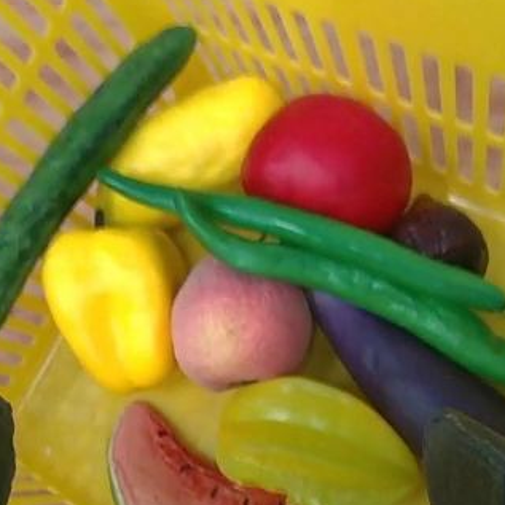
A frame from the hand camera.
Prompt: If the dark eggplant and the red tomato at (328, 158) traded places, would the dark eggplant then be on the left or right of the red tomato at (328, 158) in the photo?
Response: left

Prompt: Would turning the camera left reduce the error in centring the yellow pepper at (110, 301)?
Response: yes

Prompt: In this photo, which edge of the dark eggplant faces toward the red tomato at (328, 158): left or right?
Response: left

Prompt: With x increasing rightward, is the step dx from the image centre to the long cucumber positive?
Response: no

Prompt: If a spotlight sweeping sideways lit the pale starfruit first and then the long cucumber, which way was it moving, right or left?
Response: left

Prompt: If a scanner moves across this frame right to left, which of the pale starfruit or the yellow pepper at (110, 301) gets scanned earlier?
Response: the pale starfruit

